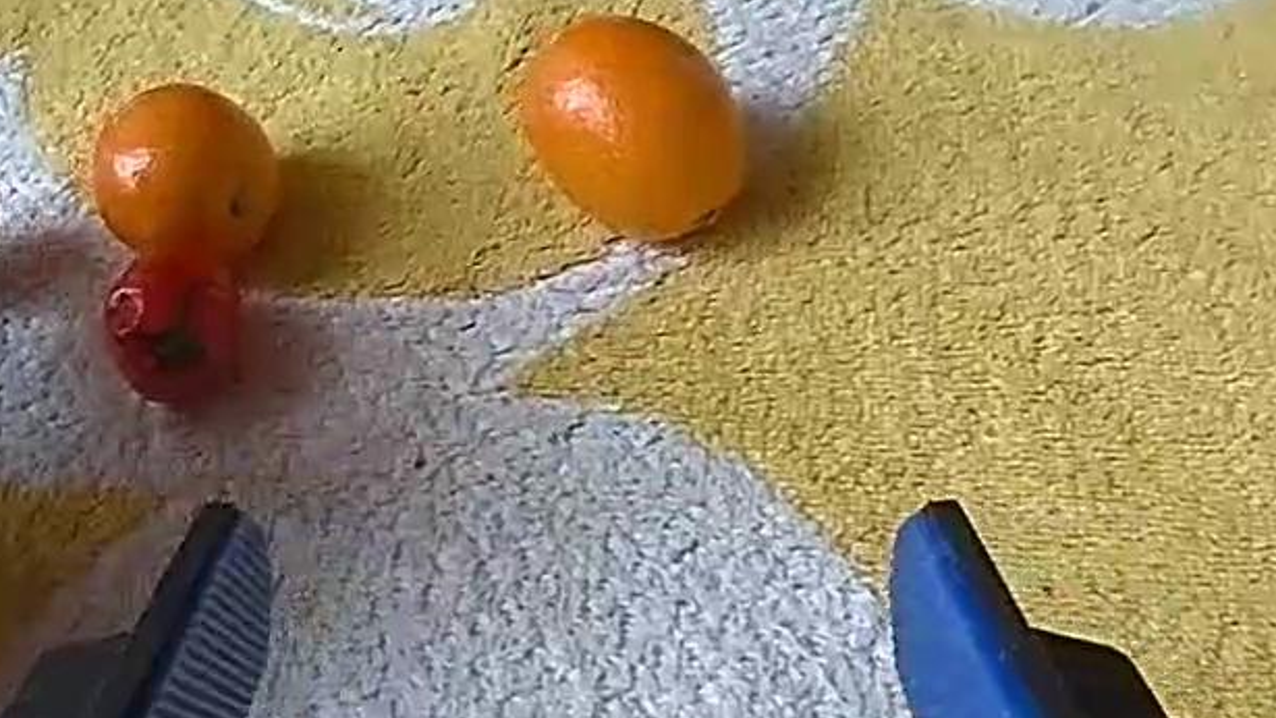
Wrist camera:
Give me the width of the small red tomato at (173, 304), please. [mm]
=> 24
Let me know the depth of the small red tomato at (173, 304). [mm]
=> 220
